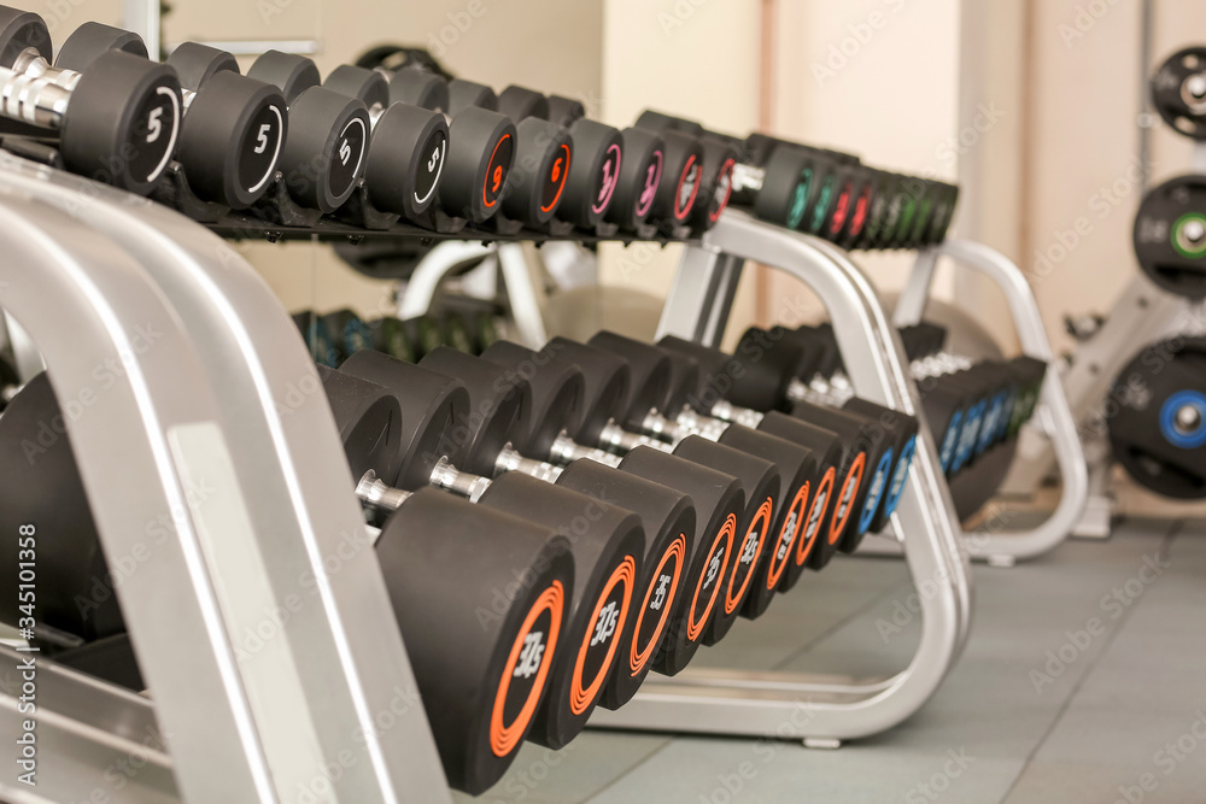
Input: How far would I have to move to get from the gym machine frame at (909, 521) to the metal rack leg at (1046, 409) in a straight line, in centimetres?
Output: 131 centimeters
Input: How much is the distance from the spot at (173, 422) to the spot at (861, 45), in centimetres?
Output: 364 centimeters
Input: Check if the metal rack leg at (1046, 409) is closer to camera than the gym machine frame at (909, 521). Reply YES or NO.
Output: NO
